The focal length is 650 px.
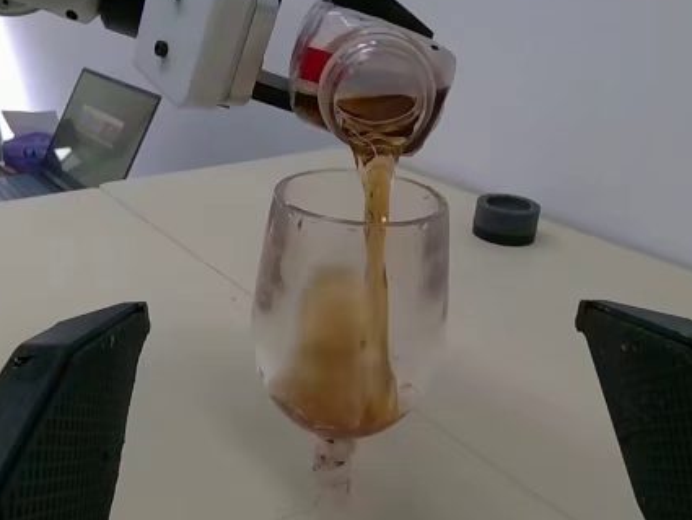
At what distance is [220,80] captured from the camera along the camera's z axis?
0.704ft

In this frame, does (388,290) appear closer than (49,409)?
No

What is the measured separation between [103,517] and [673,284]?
1.924 feet

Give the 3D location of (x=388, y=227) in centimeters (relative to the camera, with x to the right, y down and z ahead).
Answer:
(1.2, -0.9, 18.8)

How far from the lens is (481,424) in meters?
0.373

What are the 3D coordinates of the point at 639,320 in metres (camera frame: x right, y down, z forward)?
(0.040, 0.008, 0.090)

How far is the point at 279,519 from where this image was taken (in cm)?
29.4

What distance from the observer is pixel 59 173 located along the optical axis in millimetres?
1080

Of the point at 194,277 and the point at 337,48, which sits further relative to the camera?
the point at 194,277

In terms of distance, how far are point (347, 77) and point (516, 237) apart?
46.1cm

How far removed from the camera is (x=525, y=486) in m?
0.330

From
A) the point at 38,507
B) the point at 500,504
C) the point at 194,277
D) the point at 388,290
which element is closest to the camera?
the point at 38,507

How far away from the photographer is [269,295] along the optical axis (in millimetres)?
211

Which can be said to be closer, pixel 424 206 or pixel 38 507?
pixel 38 507

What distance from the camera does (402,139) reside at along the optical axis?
0.211 metres

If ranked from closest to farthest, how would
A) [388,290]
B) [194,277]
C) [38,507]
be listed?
[38,507]
[388,290]
[194,277]

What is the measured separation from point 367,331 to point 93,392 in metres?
0.131

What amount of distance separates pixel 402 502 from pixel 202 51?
224 mm

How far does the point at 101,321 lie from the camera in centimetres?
8.3

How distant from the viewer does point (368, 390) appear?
21.0 centimetres

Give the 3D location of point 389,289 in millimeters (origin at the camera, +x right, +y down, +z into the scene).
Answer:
(13, 9, 197)

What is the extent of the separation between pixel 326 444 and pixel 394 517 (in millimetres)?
91
